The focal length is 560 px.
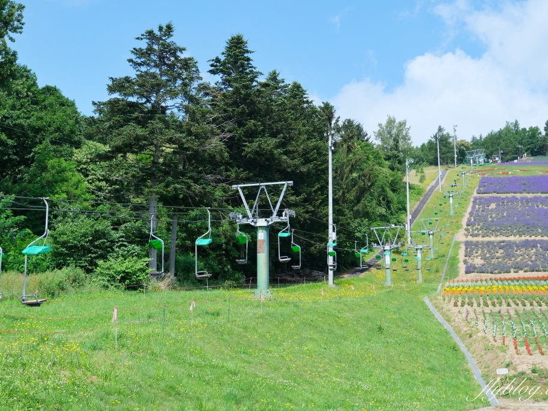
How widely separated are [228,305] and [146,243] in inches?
817

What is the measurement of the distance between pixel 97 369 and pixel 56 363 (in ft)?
3.32

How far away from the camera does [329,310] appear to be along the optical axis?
27503 mm

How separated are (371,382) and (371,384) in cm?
14

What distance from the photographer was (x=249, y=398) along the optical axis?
1527 cm

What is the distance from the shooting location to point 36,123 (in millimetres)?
51296

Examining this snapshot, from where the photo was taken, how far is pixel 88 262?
3705 centimetres

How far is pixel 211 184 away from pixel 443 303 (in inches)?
767

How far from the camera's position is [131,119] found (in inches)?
1605

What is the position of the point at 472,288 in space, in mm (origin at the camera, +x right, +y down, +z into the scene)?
(16447, 6853, 46595)

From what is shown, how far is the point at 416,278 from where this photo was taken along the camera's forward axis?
205 feet

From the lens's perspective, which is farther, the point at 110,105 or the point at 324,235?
the point at 324,235

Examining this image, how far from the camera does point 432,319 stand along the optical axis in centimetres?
3404

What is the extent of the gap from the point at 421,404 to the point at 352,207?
50.9m

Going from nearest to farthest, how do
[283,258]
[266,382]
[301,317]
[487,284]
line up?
[266,382] < [301,317] < [283,258] < [487,284]

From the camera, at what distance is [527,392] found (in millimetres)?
21934

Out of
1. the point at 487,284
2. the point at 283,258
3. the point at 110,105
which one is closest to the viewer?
the point at 283,258

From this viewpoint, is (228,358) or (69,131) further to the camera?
(69,131)

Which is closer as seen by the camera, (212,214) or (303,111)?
(212,214)

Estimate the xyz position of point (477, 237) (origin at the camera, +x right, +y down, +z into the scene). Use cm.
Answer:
(2681, 425, 7440)

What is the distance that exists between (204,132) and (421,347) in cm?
2198

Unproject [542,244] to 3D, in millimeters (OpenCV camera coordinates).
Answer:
(32597, 4796, 68619)

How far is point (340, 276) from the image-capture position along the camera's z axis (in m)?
61.3
